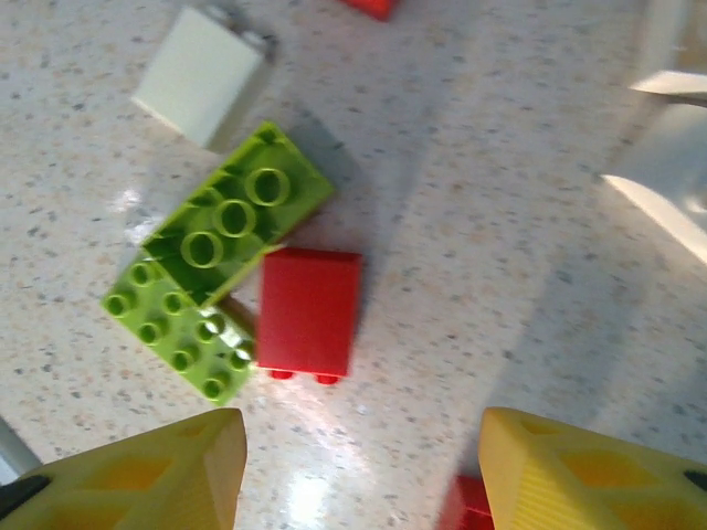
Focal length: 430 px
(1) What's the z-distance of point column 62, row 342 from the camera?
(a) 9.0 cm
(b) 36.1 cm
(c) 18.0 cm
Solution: c
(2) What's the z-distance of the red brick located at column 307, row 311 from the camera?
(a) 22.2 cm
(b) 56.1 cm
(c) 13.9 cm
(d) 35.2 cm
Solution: c
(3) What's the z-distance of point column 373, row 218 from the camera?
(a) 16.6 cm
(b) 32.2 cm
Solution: a
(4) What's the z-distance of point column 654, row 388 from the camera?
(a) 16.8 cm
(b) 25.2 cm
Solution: a
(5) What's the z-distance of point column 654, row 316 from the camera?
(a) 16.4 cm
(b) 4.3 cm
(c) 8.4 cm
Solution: a
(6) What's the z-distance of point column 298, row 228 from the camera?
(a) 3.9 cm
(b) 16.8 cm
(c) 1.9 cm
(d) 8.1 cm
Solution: b
